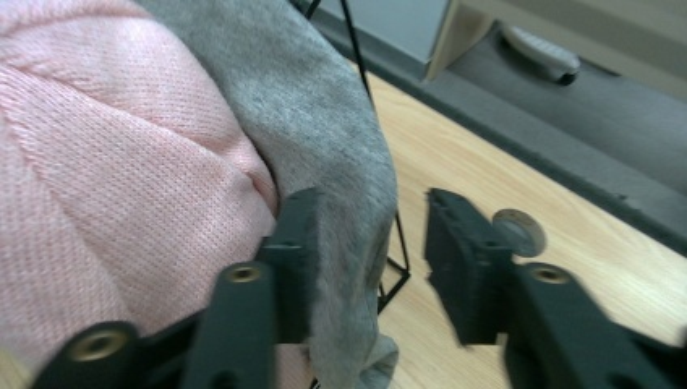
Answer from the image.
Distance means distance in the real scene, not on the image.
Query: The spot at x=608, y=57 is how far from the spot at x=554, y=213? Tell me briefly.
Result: Estimated: 39.8 inches.
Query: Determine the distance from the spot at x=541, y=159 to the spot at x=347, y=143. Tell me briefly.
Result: Straight line: 53.1 inches.
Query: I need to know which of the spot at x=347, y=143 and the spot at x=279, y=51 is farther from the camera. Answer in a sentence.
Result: The spot at x=279, y=51 is further away.
